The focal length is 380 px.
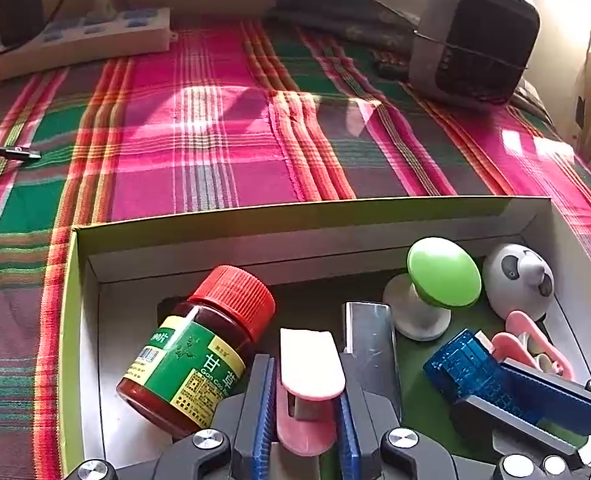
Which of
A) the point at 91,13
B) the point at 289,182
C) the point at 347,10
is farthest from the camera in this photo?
the point at 347,10

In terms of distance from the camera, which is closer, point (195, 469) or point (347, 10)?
point (195, 469)

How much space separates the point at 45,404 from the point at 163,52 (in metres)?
0.304

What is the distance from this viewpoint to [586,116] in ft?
1.339

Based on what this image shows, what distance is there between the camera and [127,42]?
0.281m

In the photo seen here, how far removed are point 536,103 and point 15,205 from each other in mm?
533

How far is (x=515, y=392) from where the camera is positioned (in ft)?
0.411

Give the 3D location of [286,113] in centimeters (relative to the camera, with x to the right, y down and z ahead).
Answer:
(-0.6, -8.6, 24.7)

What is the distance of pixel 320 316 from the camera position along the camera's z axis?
0.502 ft

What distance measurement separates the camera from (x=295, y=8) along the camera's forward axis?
1.274 feet

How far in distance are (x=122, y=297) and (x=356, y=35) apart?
1.249 feet

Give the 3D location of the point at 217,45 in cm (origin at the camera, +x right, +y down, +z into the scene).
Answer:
(-7.5, -19.0, 32.7)

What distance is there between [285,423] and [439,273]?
0.267ft

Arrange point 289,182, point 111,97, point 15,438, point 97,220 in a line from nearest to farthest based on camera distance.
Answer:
point 15,438, point 97,220, point 289,182, point 111,97

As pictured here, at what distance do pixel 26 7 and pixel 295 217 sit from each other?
13.44 inches

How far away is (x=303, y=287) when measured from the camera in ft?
0.528

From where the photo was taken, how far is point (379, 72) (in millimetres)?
344

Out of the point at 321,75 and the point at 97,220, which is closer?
the point at 97,220

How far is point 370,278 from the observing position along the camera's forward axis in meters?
0.170

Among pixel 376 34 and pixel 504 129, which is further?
pixel 376 34

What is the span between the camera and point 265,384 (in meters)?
0.099

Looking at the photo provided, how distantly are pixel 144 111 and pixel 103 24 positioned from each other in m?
0.157

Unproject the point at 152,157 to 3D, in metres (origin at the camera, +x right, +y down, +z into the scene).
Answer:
(-0.081, -0.048, 0.202)
